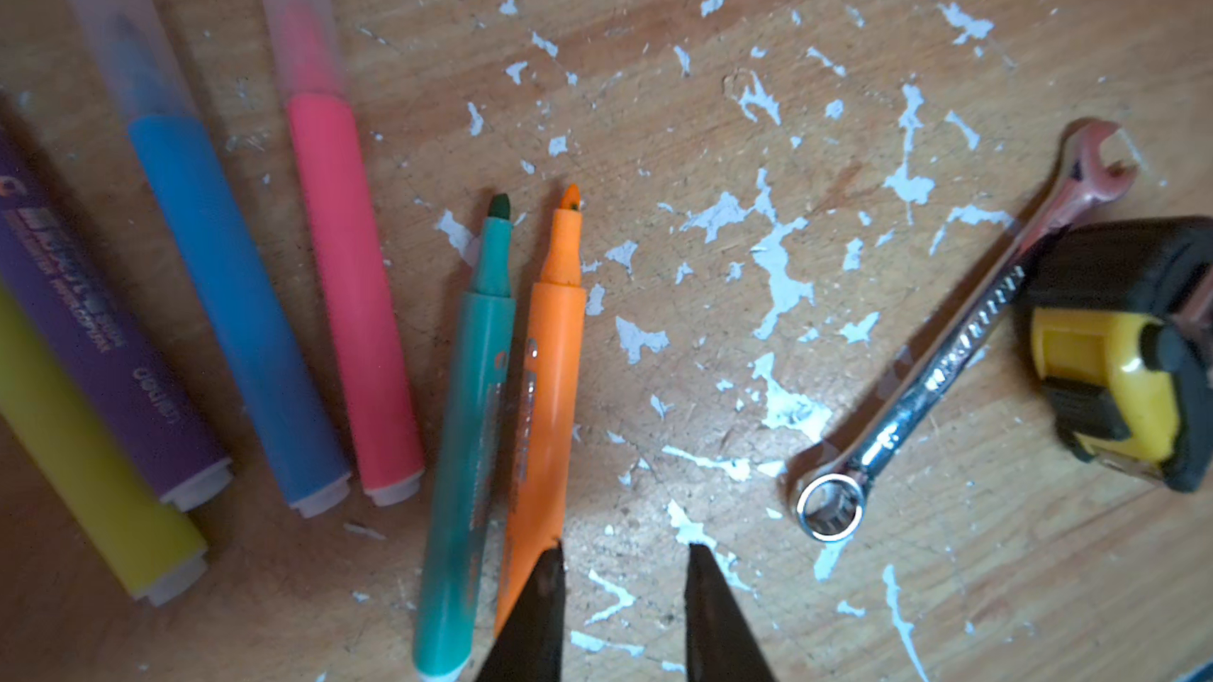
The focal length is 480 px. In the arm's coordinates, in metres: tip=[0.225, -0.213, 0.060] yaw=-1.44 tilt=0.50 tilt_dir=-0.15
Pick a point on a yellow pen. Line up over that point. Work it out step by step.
Yellow pen: at (64, 421)
Where the gripper would land: (588, 483)
Gap right in the picture ≈ -0.125 m
Gap up in the picture ≈ 0.025 m
Picture right, in the arm's axes = (cos(yaw), sin(yaw)) = (cos(-1.44), sin(-1.44)) = (0.130, -0.991)
Picture up, in the arm's axes = (-sin(yaw), cos(yaw)) = (0.991, 0.130)
Move = gap right × picture right + gap up × picture up = -0.125 × (0.130, -0.991) + 0.025 × (0.991, 0.130) = (0.009, 0.127) m
Target = tip + move = (0.225, -0.213) + (0.009, 0.127) = (0.234, -0.086) m
Length of the move = √(0.009² + 0.127²) = 0.127 m
Lined up already (within 0.02 m)? 0.127 ≥ 0.02, so no
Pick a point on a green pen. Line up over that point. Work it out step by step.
Green pen: at (468, 453)
Where the gripper would land: (588, 483)
Gap right in the picture ≈ -0.032 m
Gap up in the picture ≈ 0.014 m
Picture right, in the arm's axes = (cos(yaw), sin(yaw)) = (cos(-1.44), sin(-1.44)) = (0.130, -0.991)
Picture up, in the arm's axes = (-sin(yaw), cos(yaw)) = (0.991, 0.130)
Move = gap right × picture right + gap up × picture up = -0.032 × (0.130, -0.991) + 0.014 × (0.991, 0.130) = (0.010, 0.034) m
Target = tip + move = (0.225, -0.213) + (0.010, 0.034) = (0.235, -0.179) m
Length of the move = √(0.010² + 0.034²) = 0.035 m
Lined up already (within 0.02 m)? 0.035 ≥ 0.02, so no
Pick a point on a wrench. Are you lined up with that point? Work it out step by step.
Wrench: at (957, 332)
Where the gripper would land: (588, 483)
Gap right in the picture ≈ 0.116 m
Gap up in the picture ≈ 0.041 m
Picture right, in the arm's axes = (cos(yaw), sin(yaw)) = (cos(-1.44), sin(-1.44)) = (0.130, -0.991)
Picture up, in the arm's axes = (-sin(yaw), cos(yaw)) = (0.991, 0.130)
Move = gap right × picture right + gap up × picture up = 0.116 × (0.130, -0.991) + 0.041 × (0.991, 0.130) = (0.056, -0.110) m
Target = tip + move = (0.225, -0.213) + (0.056, -0.110) = (0.281, -0.323) m
Length of the move = √(0.056² + (-0.110)²) = 0.123 m
Lined up (within 0.02 m)? 0.123 ≥ 0.02, so no
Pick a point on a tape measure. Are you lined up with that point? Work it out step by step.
Tape measure: at (1148, 347)
Where the gripper would land: (588, 483)
Gap right in the picture ≈ 0.149 m
Gap up in the picture ≈ 0.038 m
Picture right, in the arm's axes = (cos(yaw), sin(yaw)) = (cos(-1.44), sin(-1.44)) = (0.130, -0.991)
Picture up, in the arm's axes = (-sin(yaw), cos(yaw)) = (0.991, 0.130)
Move = gap right × picture right + gap up × picture up = 0.149 × (0.130, -0.991) + 0.038 × (0.991, 0.130) = (0.057, -0.143) m
Target = tip + move = (0.225, -0.213) + (0.057, -0.143) = (0.282, -0.356) m
Length of the move = √(0.057² + (-0.143)²) = 0.154 m
Lined up (within 0.02 m)? 0.154 ≥ 0.02, so no
